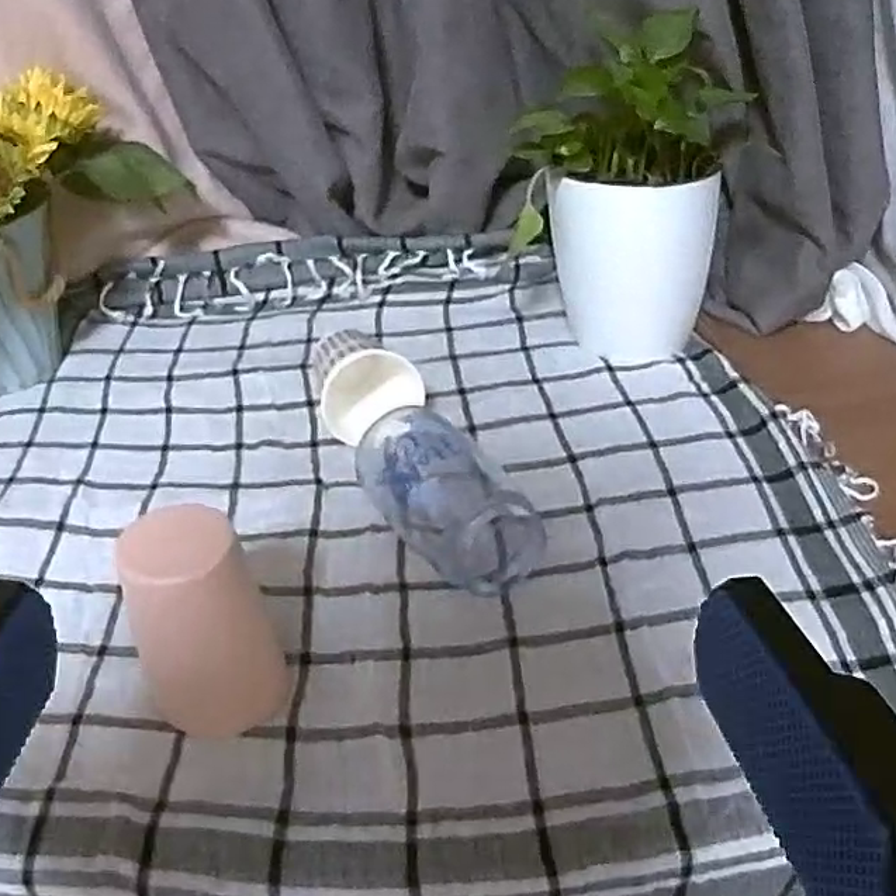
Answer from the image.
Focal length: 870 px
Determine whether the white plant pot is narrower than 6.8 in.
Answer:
yes
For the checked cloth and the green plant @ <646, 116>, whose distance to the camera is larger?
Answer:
green plant
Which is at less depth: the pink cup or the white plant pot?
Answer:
pink cup
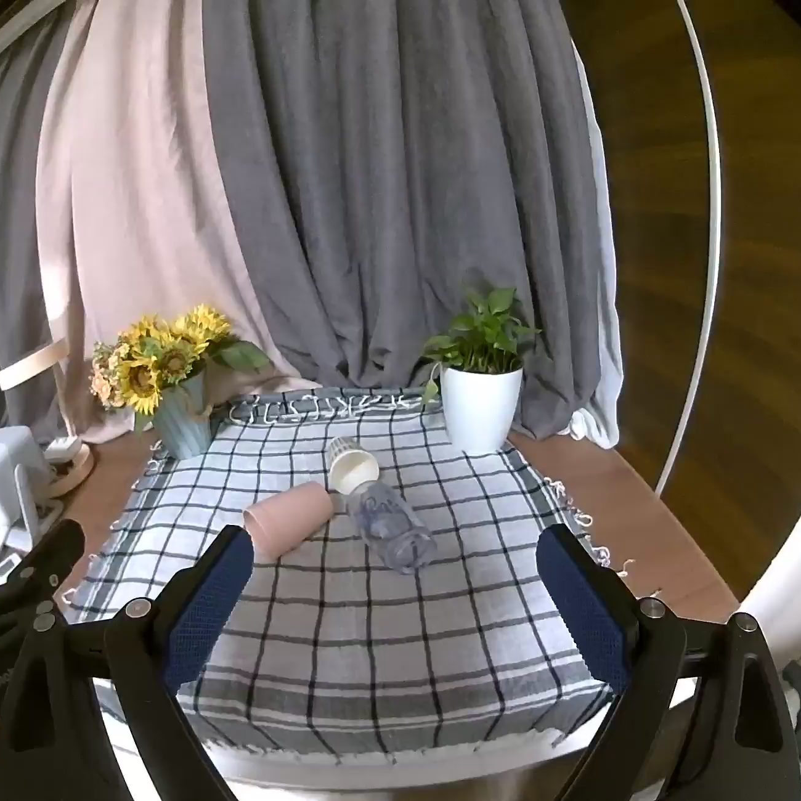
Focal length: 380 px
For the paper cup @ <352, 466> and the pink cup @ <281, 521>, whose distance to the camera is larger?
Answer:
paper cup
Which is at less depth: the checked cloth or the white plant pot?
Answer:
checked cloth
